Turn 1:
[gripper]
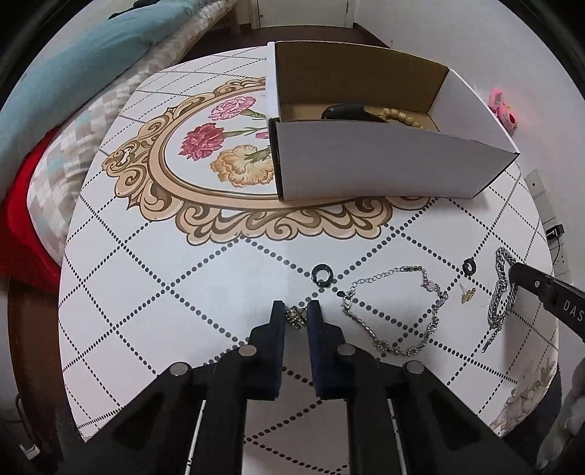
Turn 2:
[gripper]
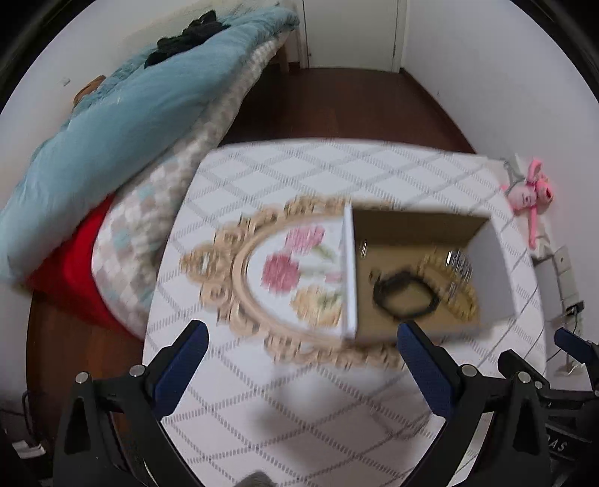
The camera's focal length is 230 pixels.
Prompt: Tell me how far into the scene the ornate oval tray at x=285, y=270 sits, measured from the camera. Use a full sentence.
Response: From the viewpoint of this photo, the ornate oval tray at x=285, y=270 is 10.2 in away.

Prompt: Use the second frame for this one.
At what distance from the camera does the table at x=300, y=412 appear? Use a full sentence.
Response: Measured from the camera, the table at x=300, y=412 is 7.4 in away.

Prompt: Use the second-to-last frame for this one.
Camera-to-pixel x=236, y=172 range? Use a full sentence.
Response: From the lens, pixel x=236, y=172 is about 6.3 in away.

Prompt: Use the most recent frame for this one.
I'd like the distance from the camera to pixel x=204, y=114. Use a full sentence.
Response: Pixel x=204, y=114 is at a depth of 17.1 in.

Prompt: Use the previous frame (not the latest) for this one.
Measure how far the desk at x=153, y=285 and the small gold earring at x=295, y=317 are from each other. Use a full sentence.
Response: Going straight from the desk at x=153, y=285 to the small gold earring at x=295, y=317 covers 3.9 in.

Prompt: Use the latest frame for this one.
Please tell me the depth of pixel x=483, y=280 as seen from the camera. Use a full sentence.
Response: Seen from the camera, pixel x=483, y=280 lies at a depth of 8.1 in.

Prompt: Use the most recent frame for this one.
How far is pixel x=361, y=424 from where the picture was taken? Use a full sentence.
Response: The range from the camera to pixel x=361, y=424 is 7.0 in.

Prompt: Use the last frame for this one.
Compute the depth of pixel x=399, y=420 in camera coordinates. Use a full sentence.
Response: The range from the camera to pixel x=399, y=420 is 6.8 in.

